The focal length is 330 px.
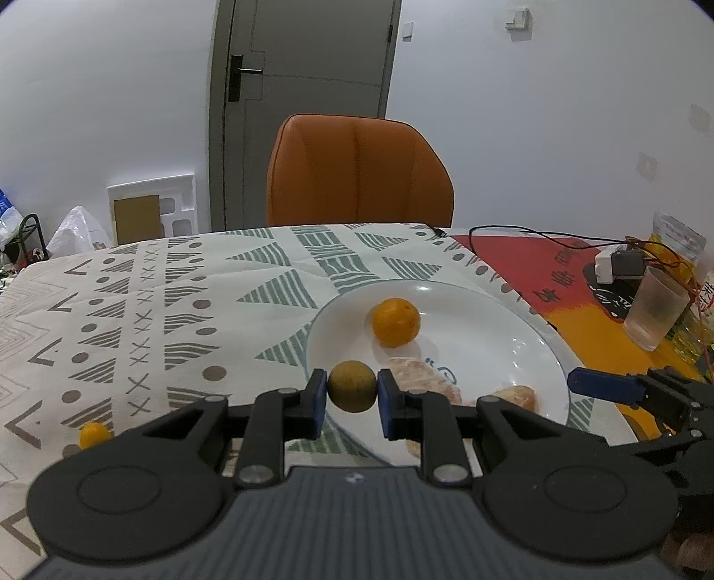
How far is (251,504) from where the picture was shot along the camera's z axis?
4.8cm

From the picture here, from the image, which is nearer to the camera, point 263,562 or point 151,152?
point 263,562

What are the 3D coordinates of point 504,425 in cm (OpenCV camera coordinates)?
(4.0, 3.4, 7.7)

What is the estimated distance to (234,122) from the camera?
132.0 centimetres

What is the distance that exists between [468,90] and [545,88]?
362 mm

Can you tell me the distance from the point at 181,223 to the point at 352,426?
158.6 centimetres

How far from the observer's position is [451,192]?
0.787m

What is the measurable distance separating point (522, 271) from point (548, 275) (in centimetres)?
5.1

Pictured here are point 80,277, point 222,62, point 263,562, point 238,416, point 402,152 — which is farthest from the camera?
point 222,62

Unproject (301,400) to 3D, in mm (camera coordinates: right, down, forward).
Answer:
(-18, 35, 109)

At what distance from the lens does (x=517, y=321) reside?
282 millimetres

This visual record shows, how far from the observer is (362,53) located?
1.327m

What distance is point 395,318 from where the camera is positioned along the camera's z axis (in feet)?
0.875

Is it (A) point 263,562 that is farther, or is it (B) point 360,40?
(B) point 360,40

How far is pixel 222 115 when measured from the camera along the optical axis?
1.279 meters

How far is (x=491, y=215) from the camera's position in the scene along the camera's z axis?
1.059 metres

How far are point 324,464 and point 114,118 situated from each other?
65.81 inches

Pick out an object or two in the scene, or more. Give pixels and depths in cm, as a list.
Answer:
- small brown-green round fruit [352, 386]: 14.3 cm
